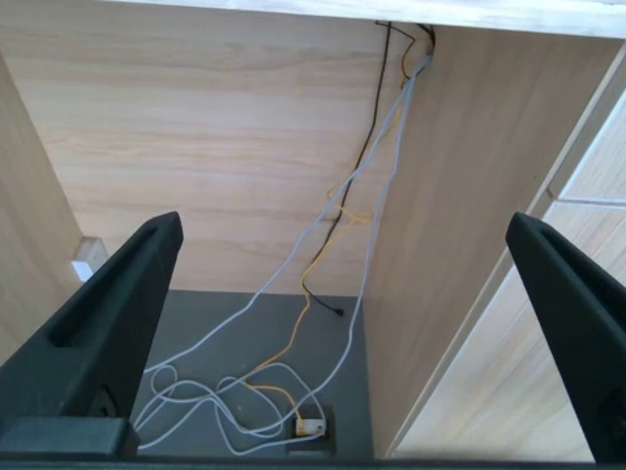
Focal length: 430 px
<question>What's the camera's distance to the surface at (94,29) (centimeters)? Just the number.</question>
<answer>77.3</answer>
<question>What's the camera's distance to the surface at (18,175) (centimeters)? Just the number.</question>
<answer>86.8</answer>
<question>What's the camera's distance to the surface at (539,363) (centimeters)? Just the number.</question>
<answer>54.6</answer>
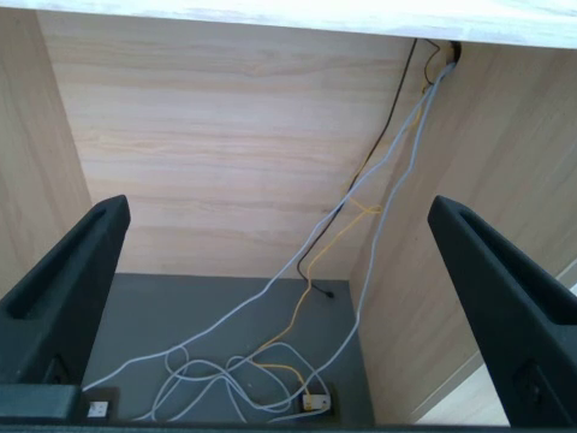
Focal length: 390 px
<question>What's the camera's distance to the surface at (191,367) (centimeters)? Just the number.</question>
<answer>104.6</answer>
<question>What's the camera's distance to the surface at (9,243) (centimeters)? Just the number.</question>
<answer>63.2</answer>
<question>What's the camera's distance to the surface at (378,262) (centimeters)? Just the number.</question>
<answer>106.3</answer>
